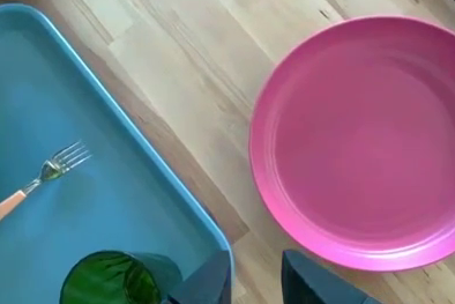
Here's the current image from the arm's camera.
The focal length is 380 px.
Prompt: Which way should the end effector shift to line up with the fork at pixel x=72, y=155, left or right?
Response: Left.

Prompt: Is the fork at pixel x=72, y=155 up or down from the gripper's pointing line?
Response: Down.

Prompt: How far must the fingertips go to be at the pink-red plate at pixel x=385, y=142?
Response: ~13.0 inches.

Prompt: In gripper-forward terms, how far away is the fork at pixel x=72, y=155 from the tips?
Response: ~13.3 inches.

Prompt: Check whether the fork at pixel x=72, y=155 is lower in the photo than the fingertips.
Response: No.

